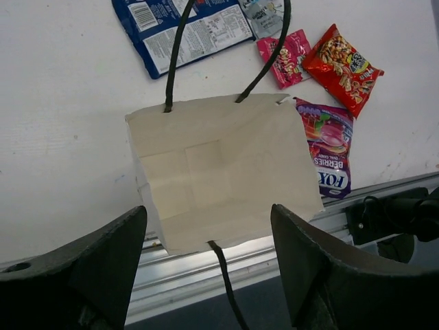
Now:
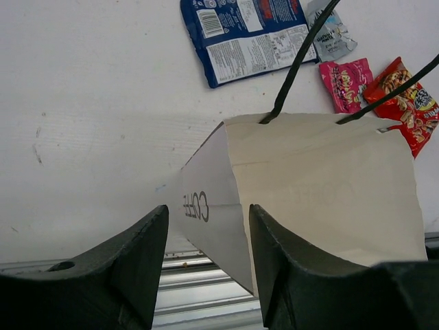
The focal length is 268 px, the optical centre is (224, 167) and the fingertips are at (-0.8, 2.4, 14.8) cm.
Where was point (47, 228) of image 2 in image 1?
[17, 231]
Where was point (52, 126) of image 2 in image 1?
[5, 137]
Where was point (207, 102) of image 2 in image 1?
[152, 93]
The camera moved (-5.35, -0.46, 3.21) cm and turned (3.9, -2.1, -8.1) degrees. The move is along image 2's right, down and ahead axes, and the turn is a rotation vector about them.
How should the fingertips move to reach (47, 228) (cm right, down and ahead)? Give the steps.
Match in image 1: (17, 231)
Lens distortion: small
Without the rotation = (17, 231) rotated by (-3.9, 2.1, 8.1) degrees = (21, 219)
Disparity in x = 21 - 47 = -26 px
Pixels from centre = 21 - 224 = -203 px
Depth = (focal length · move right - pixels from centre · move ahead) / disparity = (268 · (-5.35) - (-203) · 3.21) / (-26) = (-1433.8 - (-651.63)) / (-26) = -782.17 / (-26) = 30.1 cm
Right of the camera ≈ -20.0 cm
Down from the camera ≈ 6.9 cm
From the fingertips = (right, down, depth) - fingertips = (-20.0, 6.9, 30.1) - (-0.8, 2.4, 14.8) = (-19.2, 4.5, 15.3) cm
Between the fingers? no
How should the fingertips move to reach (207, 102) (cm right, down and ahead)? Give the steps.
Match in image 1: (152, 93)
Lens distortion: small
Without the rotation = (152, 93) rotated by (-3.9, 2.1, 8.1) degrees = (173, 104)
Disparity in x = 173 - 207 = -34 px
Pixels from centre = 173 - 224 = -51 px
Depth = (focal length · move right - pixels from centre · move ahead) / disparity = (268 · (-5.35) - (-51) · 3.21) / (-34) = (-1433.8 - (-163.71)) / (-34) = -1270.09 / (-34) = 37.4 cm
Right of the camera = (x - centre x) · depth / focal length = (207 - 224) · 37.4 / 268 = -2.4 cm
Down from the camera = (y - centre y) · depth / focal length = (102 - 167) · 37.4 / 268 = -9.1 cm
From the fingertips = (right, down, depth) - fingertips = (-2.4, -9.1, 37.4) - (-0.8, 2.4, 14.8) = (-1.6, -11.5, 22.6) cm
Between the fingers? no
